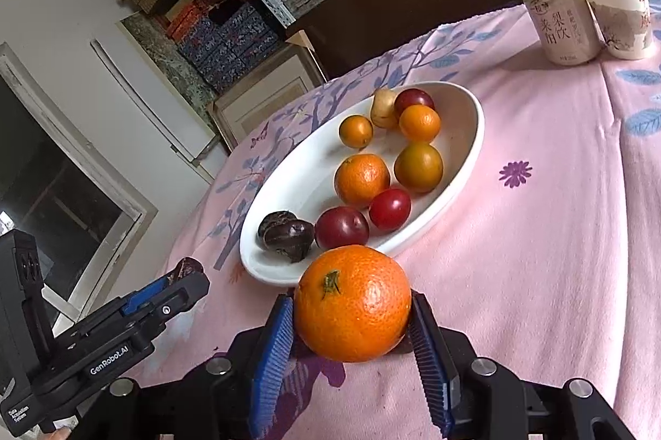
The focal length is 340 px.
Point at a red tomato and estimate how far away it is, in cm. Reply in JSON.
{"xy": [391, 207], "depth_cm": 23.2}
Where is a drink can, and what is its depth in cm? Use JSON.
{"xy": [555, 0], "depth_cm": 21.0}
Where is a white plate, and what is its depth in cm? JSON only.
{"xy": [300, 184], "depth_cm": 38.5}
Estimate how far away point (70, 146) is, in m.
1.04
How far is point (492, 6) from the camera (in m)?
0.85
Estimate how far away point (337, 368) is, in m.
0.20
